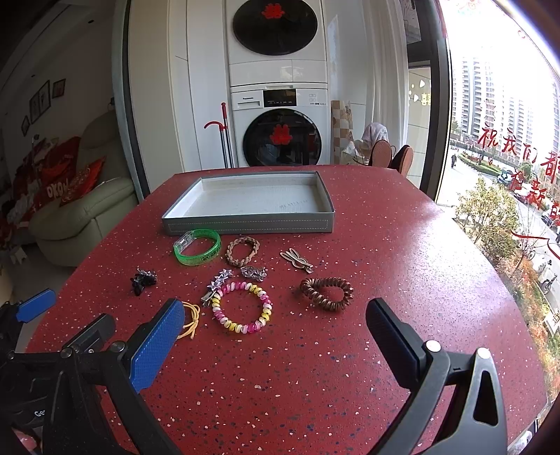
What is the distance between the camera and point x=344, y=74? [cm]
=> Roughly 107.8 cm.
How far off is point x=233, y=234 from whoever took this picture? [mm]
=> Roughly 344 mm.
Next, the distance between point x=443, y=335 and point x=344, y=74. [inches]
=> Roughly 60.9 in.
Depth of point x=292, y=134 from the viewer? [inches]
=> Roughly 47.5 in.
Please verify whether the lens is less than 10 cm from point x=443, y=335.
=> No.
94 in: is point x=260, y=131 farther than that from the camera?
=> No.
